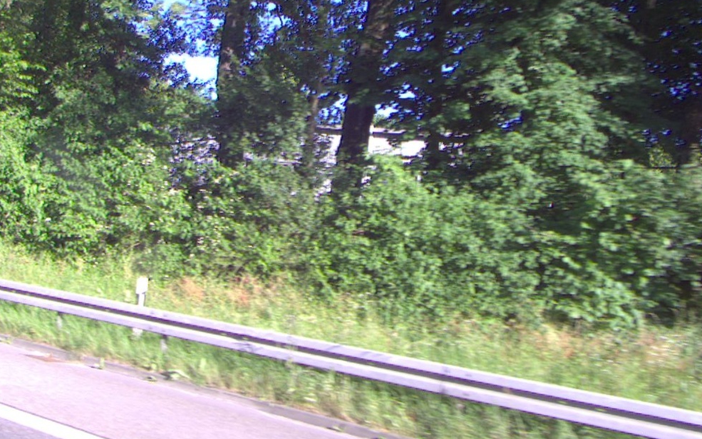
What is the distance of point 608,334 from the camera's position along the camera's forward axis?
10856 mm

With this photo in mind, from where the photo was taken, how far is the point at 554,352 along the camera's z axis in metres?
10.4

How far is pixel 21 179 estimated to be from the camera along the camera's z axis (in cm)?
1530

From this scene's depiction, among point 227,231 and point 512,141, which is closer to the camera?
point 512,141

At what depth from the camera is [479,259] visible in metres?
11.4

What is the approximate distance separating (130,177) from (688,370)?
33.9ft

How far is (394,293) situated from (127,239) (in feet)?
19.4

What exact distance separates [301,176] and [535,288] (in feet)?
14.8

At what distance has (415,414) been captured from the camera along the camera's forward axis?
7.81 meters

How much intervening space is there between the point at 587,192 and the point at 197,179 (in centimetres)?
723

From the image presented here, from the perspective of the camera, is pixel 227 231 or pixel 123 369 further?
pixel 227 231

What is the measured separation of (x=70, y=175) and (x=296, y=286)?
6378mm

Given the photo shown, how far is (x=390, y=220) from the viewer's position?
1195 centimetres

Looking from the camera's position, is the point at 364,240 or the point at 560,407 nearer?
the point at 560,407

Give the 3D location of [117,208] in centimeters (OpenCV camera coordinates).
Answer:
(-500, -25, 1460)

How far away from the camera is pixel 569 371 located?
380 inches

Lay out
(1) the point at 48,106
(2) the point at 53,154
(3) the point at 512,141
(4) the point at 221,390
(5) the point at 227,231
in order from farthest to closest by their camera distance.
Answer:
1. (1) the point at 48,106
2. (2) the point at 53,154
3. (5) the point at 227,231
4. (3) the point at 512,141
5. (4) the point at 221,390

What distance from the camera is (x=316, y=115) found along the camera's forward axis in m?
13.3

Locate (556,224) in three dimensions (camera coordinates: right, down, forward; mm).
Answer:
(3236, 103, 12033)

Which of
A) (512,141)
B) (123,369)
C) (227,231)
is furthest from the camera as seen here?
(227,231)

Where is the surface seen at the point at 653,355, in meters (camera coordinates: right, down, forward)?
(3.85, 1.71, 9.78)

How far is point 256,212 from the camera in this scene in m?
13.0

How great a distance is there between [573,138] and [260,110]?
5.35m
